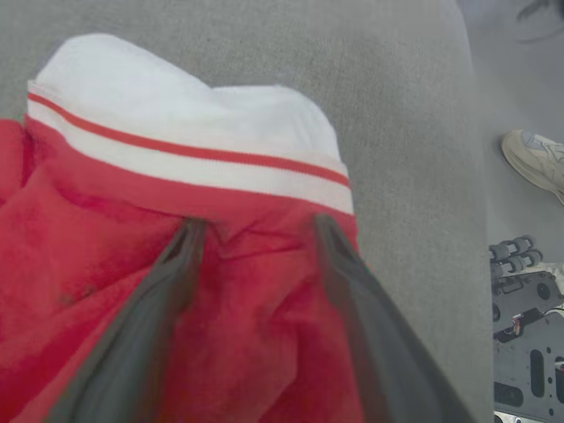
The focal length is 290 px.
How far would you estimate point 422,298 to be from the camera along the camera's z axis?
170mm

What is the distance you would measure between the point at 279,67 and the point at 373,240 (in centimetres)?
13.0

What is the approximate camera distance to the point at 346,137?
190 millimetres

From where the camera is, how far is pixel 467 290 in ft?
0.597

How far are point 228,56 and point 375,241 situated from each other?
0.497 feet

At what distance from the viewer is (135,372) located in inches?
2.27

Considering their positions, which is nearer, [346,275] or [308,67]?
[346,275]

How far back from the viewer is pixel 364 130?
7.75 inches

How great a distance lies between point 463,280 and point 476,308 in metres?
0.018

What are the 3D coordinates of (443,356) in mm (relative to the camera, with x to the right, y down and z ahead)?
(90, 80, 162)

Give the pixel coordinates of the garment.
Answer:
[71, 235]

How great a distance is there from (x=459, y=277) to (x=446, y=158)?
0.082m

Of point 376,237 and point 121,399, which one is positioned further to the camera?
point 376,237

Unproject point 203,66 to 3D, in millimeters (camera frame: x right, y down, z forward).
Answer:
(-50, -93, 177)

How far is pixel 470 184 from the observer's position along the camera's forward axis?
0.206 m

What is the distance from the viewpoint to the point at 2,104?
13.5 centimetres

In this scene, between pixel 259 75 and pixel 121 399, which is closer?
pixel 121 399

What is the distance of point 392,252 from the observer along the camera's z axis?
0.173 meters
